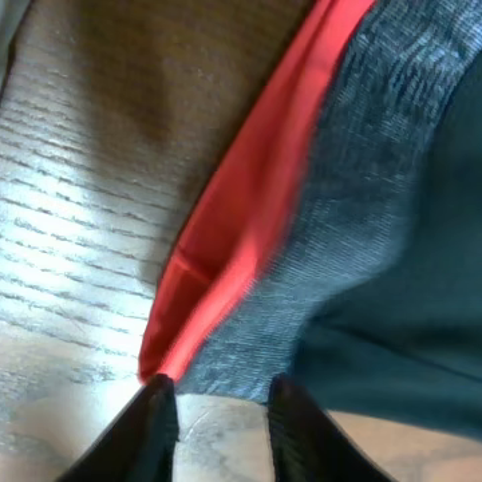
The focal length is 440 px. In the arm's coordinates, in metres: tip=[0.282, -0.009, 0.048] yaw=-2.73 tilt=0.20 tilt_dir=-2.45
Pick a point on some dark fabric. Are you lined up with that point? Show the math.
Dark fabric: pixel (421, 39)
Spot straight below the gripper: (190, 283)
Offset right in the picture ≈ 0.071 m
Offset up in the picture ≈ 0.074 m
Picture right, in the arm's axes = (cos(yaw), sin(yaw)) = (cos(-2.73), sin(-2.73)) = (-0.916, -0.400)
Picture up, in the arm's axes = (-sin(yaw), cos(yaw)) = (0.400, -0.916)
Move = offset right × picture right + offset up × picture up = 0.071 × (-0.916, -0.400) + 0.074 × (0.400, -0.916) = (-0.035, -0.096) m
Goal = tip + move = (0.282, -0.009) + (-0.035, -0.096) = (0.247, -0.105) m
Length of the move = √((-0.035)² + (-0.096)²) = 0.102 m
Lined up (within 0.02 m)? 0.102 ≥ 0.02, so no
